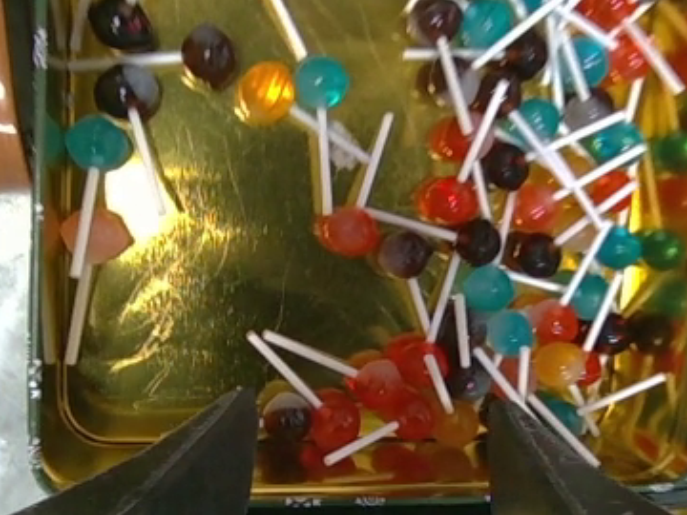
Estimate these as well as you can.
Question: Could you estimate how far point x=436, y=155 is from the camera? A rough figure will do.
Answer: The depth of point x=436, y=155 is 218 millimetres.

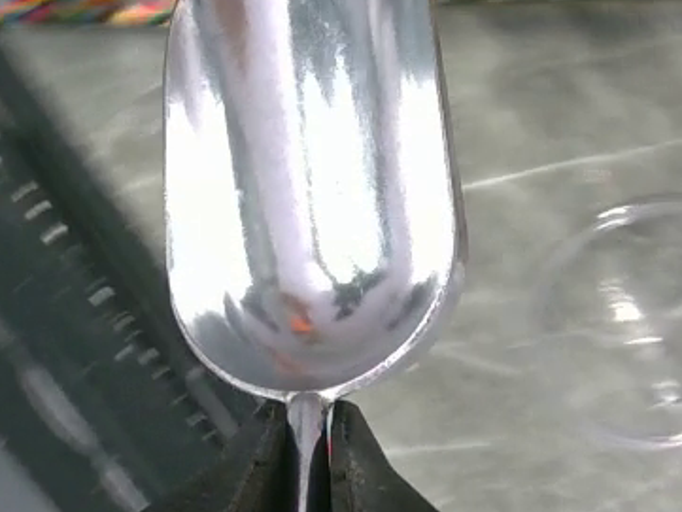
Question: Could you estimate how far point x=584, y=51 is from the camera? A rough figure will do.
Answer: The depth of point x=584, y=51 is 305 millimetres.

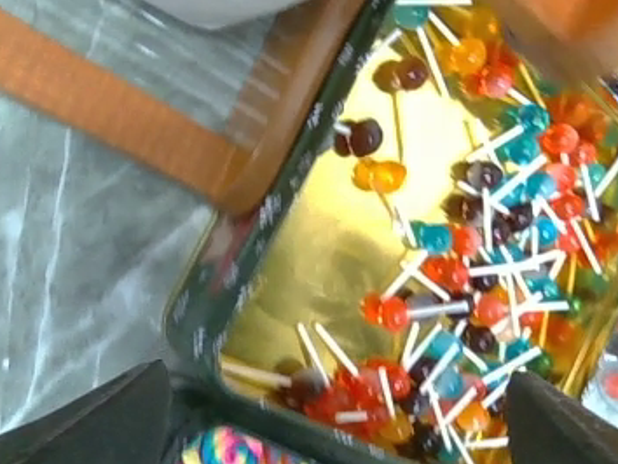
Question: Could you estimate how far point x=384, y=231 is from the camera? A rough figure will do.
Answer: The depth of point x=384, y=231 is 290 millimetres.

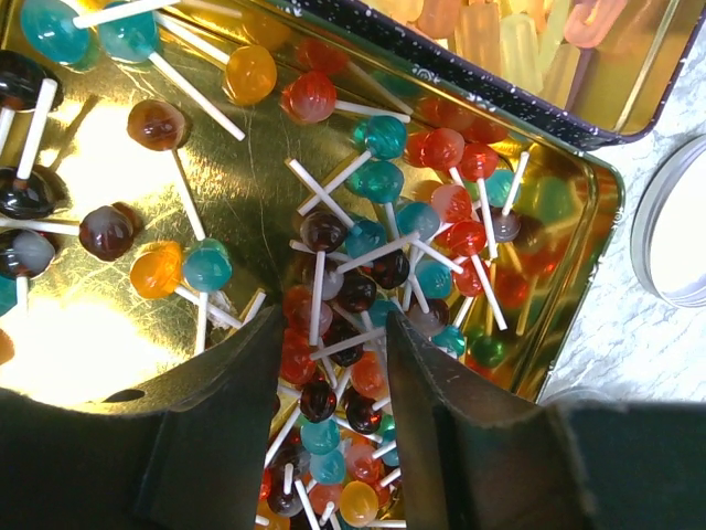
Question: Could you estimate how far point x=299, y=299 is from the camera? A rough figure will do.
Answer: The depth of point x=299, y=299 is 144 millimetres.

